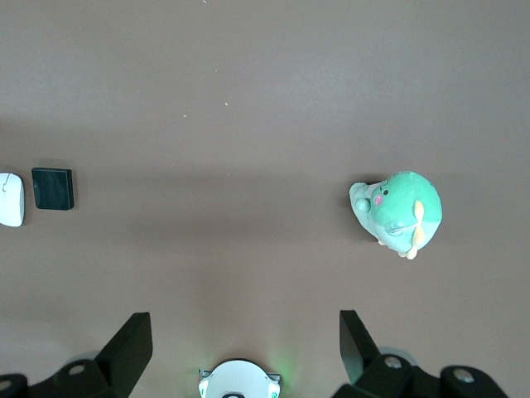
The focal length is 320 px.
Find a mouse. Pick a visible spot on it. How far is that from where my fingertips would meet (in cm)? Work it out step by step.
Where the fingertips would meet: at (245, 317), depth ≈ 16.4 cm
Mouse: at (10, 200), depth ≈ 63.9 cm
Ahead = object depth − fingertip depth = 63.9 − 16.4 = 47.5 cm
Right of the fingertips ≈ -50.6 cm
Down from the fingertips ≈ -6.0 cm
Straight-line distance = √(ahead² + right² + down²) = √(47.5² + (-50.6)² + (-6.0)²) = 69.7 cm
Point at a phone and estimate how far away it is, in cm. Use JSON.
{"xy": [52, 187], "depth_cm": 64.0}
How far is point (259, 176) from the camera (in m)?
0.64
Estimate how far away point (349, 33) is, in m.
0.57
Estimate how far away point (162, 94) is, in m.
0.61
